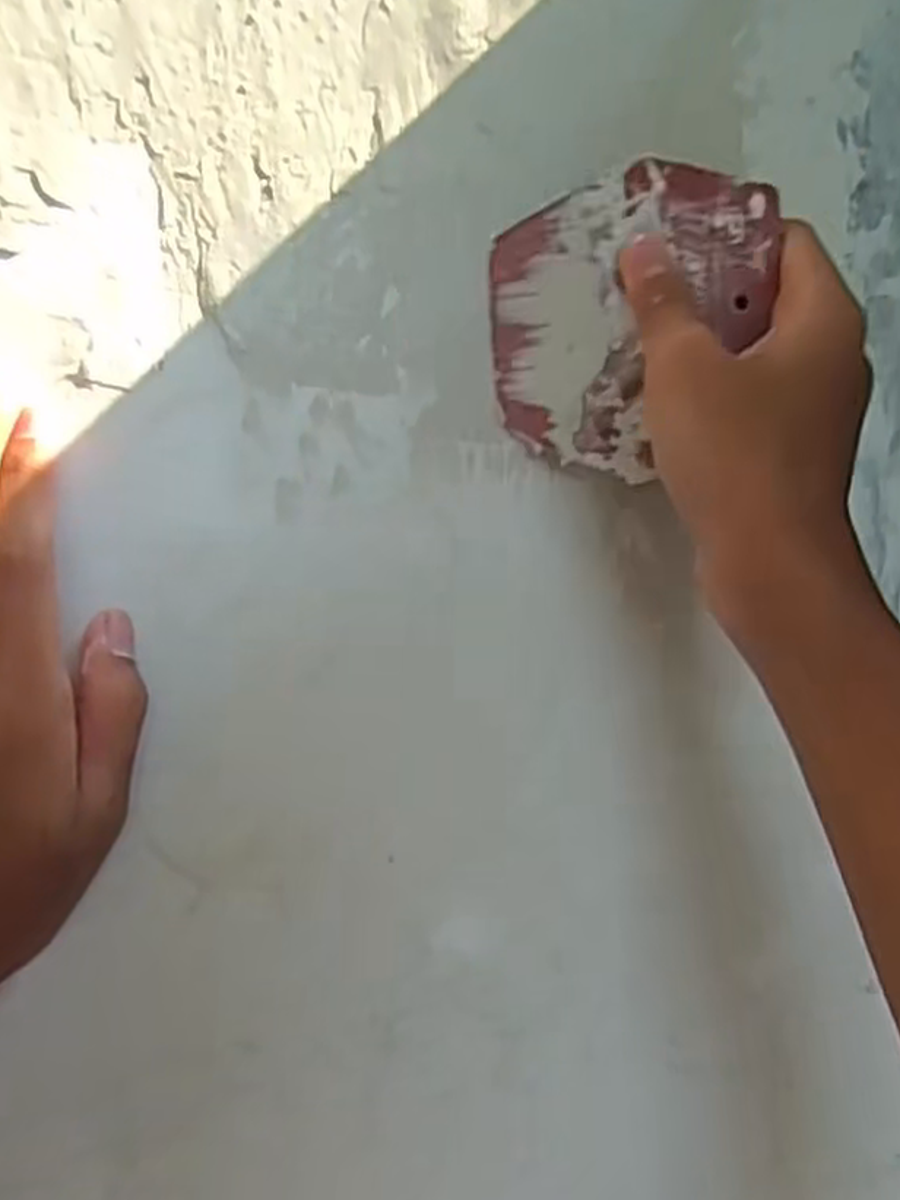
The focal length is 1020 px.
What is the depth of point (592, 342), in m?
0.33
